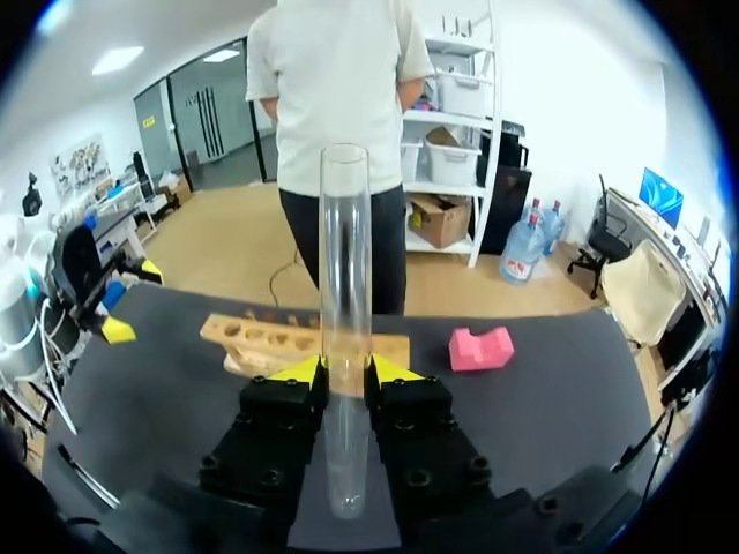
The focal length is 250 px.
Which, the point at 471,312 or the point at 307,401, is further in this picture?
the point at 471,312

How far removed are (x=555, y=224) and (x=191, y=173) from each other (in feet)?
15.975

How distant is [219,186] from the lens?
3369 millimetres

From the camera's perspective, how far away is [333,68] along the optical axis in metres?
0.413

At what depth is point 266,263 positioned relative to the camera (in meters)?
1.764

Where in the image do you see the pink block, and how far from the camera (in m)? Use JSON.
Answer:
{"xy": [480, 346], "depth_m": 0.282}

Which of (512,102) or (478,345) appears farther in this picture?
(512,102)

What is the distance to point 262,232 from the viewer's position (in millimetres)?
2127

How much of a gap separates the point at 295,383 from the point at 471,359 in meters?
0.261

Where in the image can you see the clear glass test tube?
[344, 289]

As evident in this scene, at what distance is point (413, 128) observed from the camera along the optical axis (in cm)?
139.7

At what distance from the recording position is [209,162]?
10.227 ft

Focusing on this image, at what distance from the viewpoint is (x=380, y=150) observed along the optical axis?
0.556 meters

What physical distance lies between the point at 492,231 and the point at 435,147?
0.796 meters

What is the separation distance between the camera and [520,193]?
4.372 ft

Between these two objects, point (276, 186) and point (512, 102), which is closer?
point (512, 102)

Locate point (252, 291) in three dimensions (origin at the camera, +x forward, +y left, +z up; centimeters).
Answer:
(153.5, 68.2, -15.1)

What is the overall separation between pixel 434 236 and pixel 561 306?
3.448 ft

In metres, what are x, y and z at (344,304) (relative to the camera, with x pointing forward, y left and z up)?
(0.098, 0.004, -0.014)
